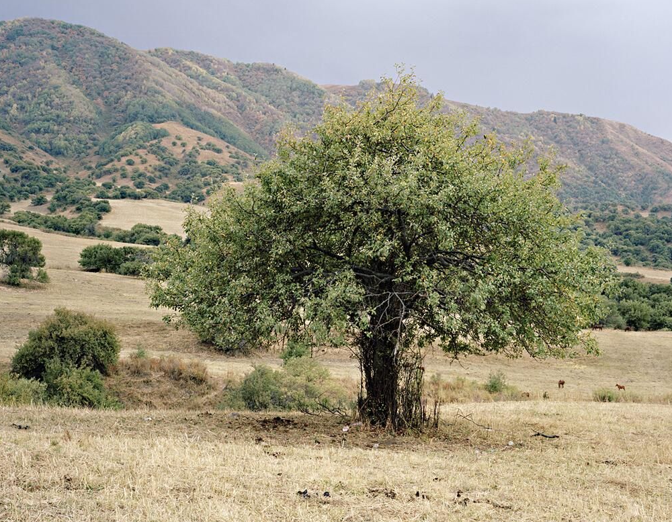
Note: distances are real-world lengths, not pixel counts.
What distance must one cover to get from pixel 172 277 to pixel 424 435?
7.29 metres

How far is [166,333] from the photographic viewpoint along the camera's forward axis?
4181 cm

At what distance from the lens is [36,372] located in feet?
93.3

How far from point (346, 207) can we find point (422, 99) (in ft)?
19.6

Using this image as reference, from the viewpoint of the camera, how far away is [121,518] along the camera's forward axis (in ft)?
21.2

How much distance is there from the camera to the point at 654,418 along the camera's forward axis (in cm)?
2114

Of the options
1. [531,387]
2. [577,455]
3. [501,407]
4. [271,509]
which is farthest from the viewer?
[531,387]

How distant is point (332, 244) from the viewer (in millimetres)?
14464

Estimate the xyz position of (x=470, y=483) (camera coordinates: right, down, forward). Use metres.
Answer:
(2.19, 3.64, 9.49)

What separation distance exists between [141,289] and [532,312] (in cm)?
4952

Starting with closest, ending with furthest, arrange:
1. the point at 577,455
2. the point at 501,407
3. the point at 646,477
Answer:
1. the point at 646,477
2. the point at 577,455
3. the point at 501,407

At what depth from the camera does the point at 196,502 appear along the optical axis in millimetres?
7271

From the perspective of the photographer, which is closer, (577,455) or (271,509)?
(271,509)

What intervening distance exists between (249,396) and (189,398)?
214 inches

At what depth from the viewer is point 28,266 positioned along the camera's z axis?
50.6m

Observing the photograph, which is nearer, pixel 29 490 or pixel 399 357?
pixel 29 490

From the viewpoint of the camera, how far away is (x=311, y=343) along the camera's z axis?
1351 centimetres

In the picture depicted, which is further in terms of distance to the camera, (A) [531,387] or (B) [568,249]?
(A) [531,387]

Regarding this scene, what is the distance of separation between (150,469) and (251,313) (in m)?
5.14

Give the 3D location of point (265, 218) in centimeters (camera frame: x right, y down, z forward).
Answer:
(-164, -100, 1369)

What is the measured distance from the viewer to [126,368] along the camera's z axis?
3173cm

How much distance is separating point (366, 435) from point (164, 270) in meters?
6.77

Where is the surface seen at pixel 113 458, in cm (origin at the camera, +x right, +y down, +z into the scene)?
(-356, 316, 948)
